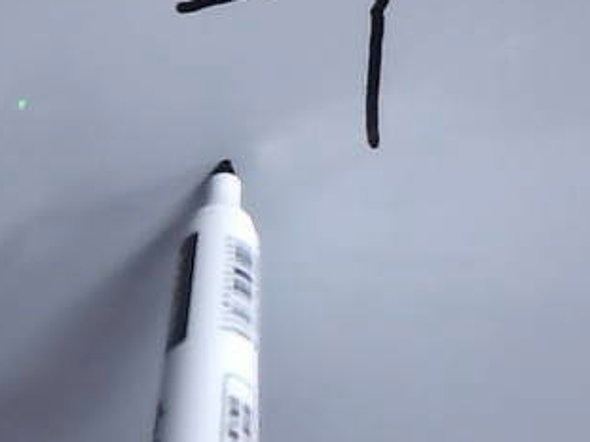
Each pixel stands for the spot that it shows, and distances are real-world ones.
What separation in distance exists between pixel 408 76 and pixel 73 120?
2.86 inches

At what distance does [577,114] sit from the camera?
161mm

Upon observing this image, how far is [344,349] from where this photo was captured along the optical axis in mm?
193

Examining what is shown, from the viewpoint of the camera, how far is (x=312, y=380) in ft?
0.647

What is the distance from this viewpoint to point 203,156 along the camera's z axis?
0.182 metres

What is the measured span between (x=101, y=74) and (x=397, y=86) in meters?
0.062

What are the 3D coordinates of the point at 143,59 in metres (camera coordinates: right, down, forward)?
(-0.031, -0.033, 0.175)

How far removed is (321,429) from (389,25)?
0.311 ft

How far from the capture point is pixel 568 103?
160 mm

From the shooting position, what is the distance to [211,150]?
181 mm

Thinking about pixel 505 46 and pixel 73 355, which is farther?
pixel 73 355

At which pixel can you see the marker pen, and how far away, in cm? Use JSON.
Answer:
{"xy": [205, 406], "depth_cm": 12.4}

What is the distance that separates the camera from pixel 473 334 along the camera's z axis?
0.185 m

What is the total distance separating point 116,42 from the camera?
0.575 ft

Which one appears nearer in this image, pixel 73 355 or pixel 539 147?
pixel 539 147

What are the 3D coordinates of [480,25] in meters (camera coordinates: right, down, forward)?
(0.034, -0.035, 0.157)

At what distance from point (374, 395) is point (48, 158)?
0.296 feet
